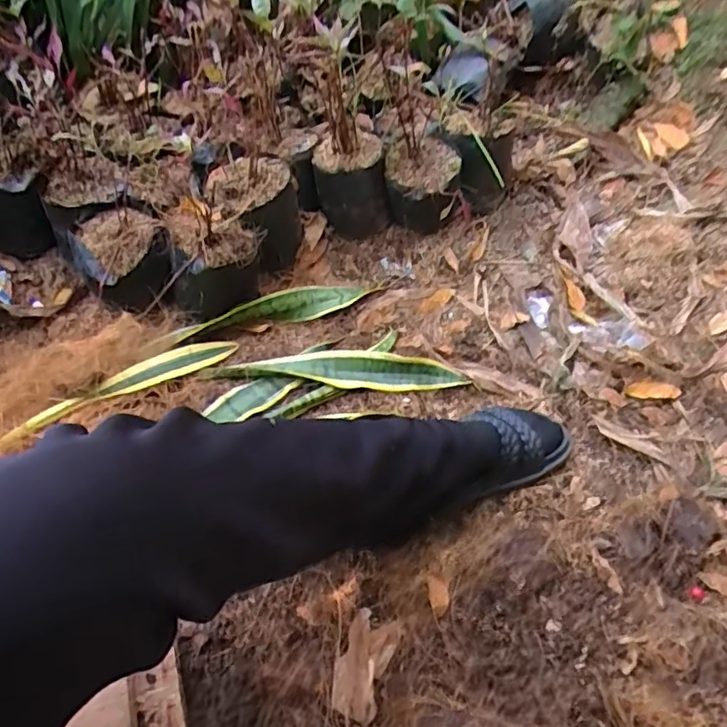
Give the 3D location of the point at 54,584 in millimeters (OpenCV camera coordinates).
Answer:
(-157, 112, 298)

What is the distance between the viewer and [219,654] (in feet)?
1.791

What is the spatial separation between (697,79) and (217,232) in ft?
2.589

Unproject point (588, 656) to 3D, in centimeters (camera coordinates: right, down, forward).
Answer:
(19.8, 25.8, 51.8)

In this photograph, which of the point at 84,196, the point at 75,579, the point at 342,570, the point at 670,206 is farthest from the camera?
the point at 670,206

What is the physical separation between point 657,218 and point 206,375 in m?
0.675

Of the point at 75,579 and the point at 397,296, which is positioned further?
the point at 397,296

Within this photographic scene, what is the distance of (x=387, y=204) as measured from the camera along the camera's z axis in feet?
2.814

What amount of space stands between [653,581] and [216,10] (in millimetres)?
854

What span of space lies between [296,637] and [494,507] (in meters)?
0.251

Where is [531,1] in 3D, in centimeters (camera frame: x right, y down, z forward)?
(27.1, -58.4, 95.0)

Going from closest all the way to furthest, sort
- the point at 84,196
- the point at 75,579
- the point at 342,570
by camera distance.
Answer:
the point at 75,579 < the point at 342,570 < the point at 84,196

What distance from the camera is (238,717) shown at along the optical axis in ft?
1.684

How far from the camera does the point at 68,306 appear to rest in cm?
77.8

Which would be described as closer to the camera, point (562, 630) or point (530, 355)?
point (562, 630)

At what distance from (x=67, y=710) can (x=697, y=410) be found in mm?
679

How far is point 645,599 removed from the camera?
1.819ft

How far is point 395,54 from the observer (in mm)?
852

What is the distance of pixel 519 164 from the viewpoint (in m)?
0.942

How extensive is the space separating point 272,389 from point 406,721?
0.385 m

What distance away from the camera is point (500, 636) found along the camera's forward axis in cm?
54.2

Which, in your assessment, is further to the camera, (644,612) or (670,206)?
(670,206)

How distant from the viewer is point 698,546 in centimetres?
58.5
